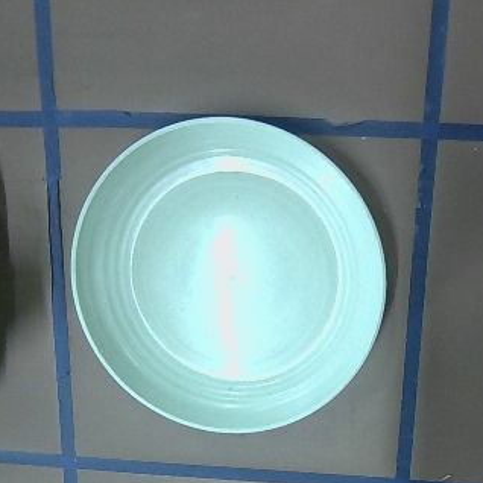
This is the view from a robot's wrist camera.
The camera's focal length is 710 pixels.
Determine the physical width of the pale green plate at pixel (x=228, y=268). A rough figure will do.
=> Approximately 20 centimeters.
